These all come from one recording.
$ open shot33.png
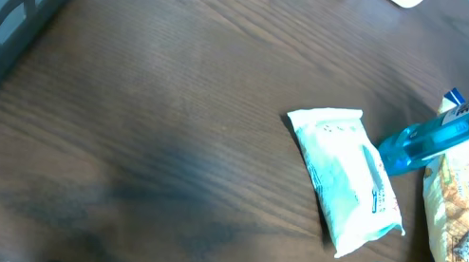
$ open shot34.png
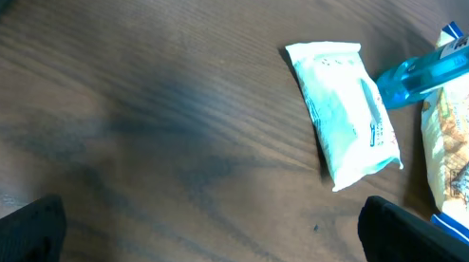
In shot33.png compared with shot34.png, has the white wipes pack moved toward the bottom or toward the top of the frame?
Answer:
Toward the bottom.
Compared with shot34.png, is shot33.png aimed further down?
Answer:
No.
